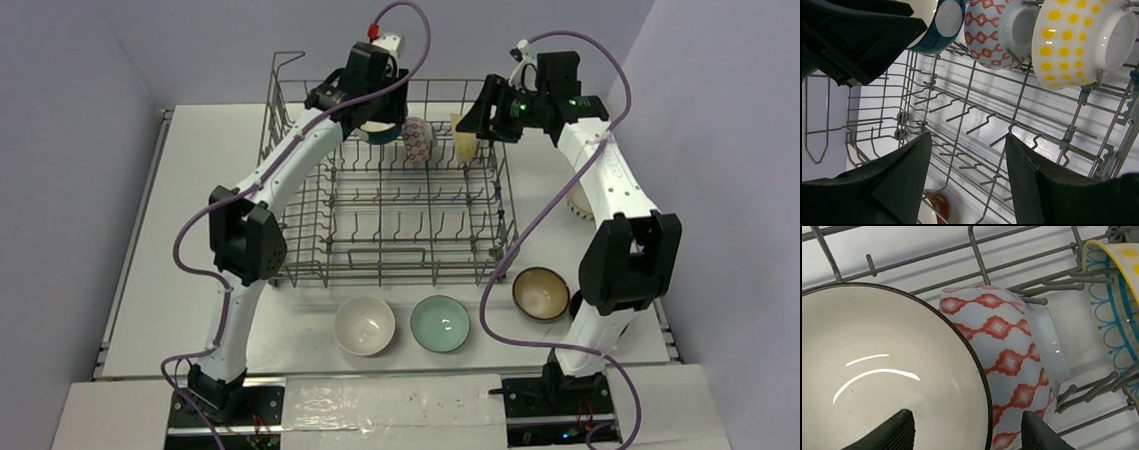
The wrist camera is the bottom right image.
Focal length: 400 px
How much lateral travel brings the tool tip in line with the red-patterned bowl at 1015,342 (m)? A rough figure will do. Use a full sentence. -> The lateral shift required before the jaws line up with the red-patterned bowl at 1015,342 is 0.02 m to the right.
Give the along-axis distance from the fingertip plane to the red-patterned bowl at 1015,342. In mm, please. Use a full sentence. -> Depth-wise, along the approach, the red-patterned bowl at 1015,342 lies in front of the fingers by 72 mm.
